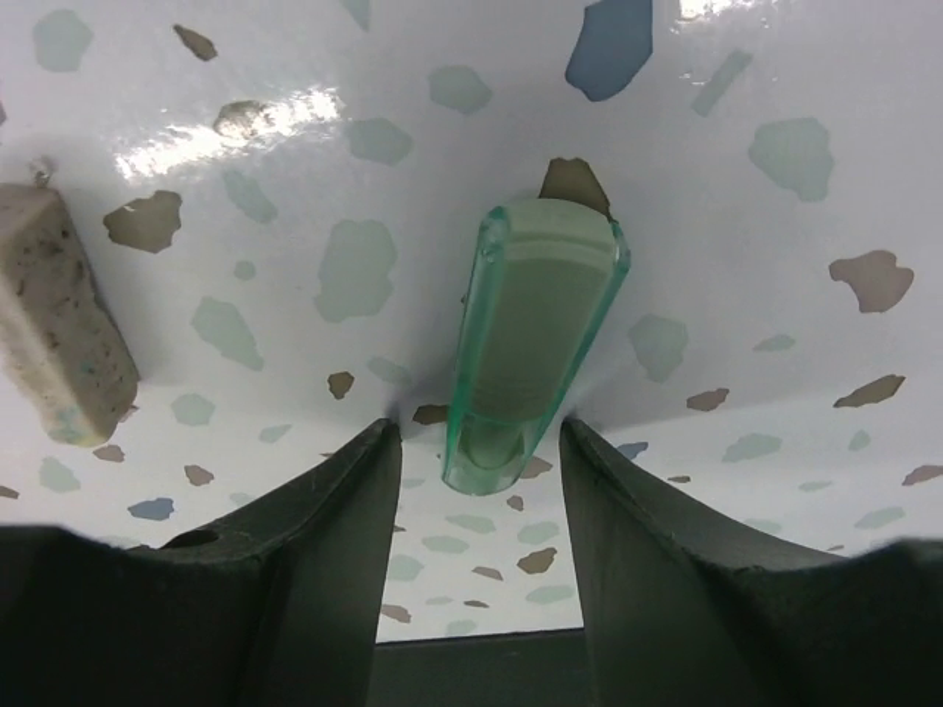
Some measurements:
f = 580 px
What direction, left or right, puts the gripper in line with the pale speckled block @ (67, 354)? Left.
